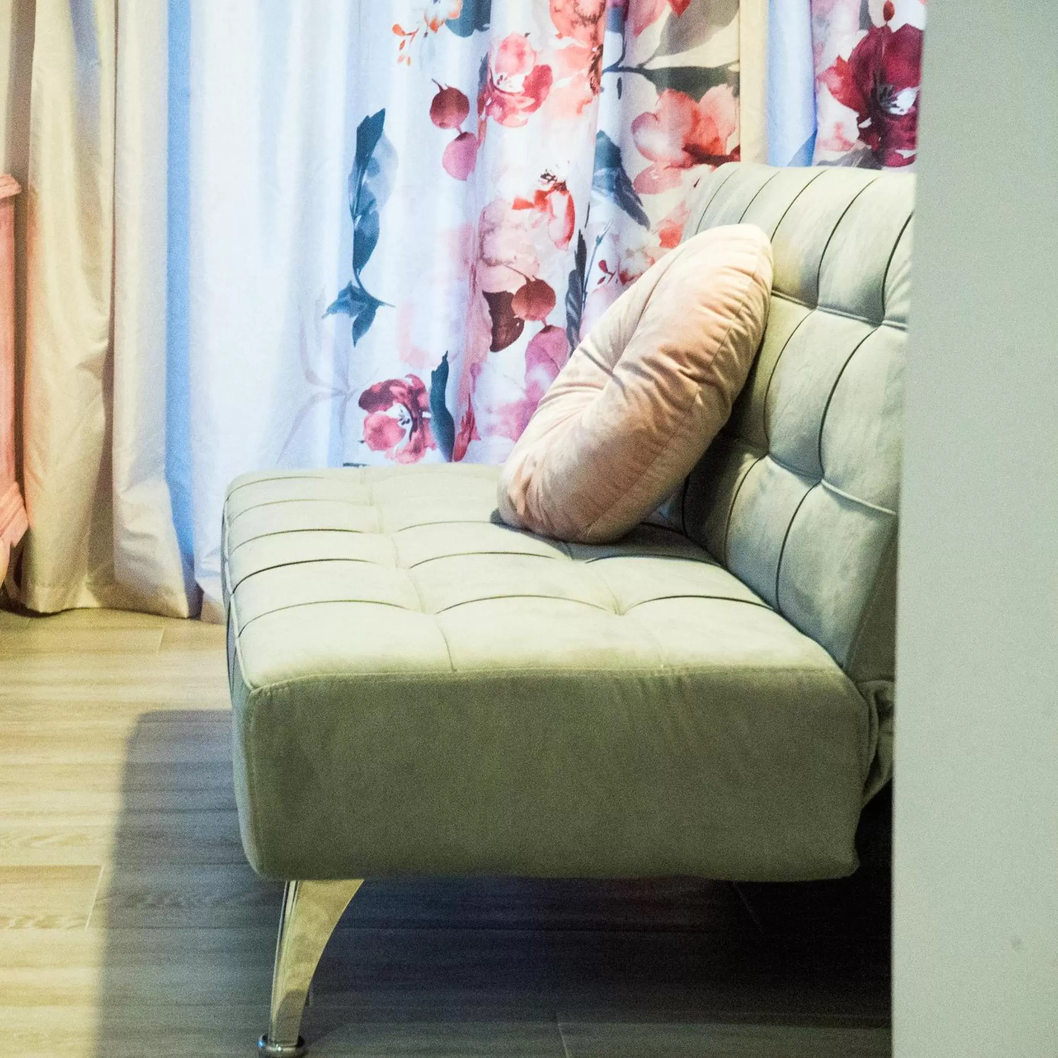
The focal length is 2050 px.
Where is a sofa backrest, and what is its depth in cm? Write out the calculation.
Position in the image: (816, 408)
Edge pixels: (820, 171), (845, 671)
Span in the image = √((845 − 820)² + (671 − 171)²) = 501 px
Real span ≈ 50.0 cm
Depth = focal length × real span ÷ span in the image = 2050 × 50.0 ÷ 501 = 204.6 cm
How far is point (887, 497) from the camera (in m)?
1.87
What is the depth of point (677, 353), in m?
2.11
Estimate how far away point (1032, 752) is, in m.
1.06
